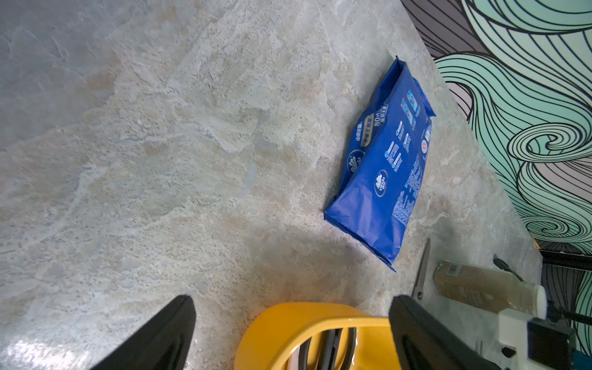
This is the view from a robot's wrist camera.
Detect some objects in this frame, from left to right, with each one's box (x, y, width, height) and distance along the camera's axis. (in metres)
blue wet wipes package: [324, 58, 111, 211]; 0.223 m
clear plastic bottle: [433, 260, 114, 59]; 0.262 m

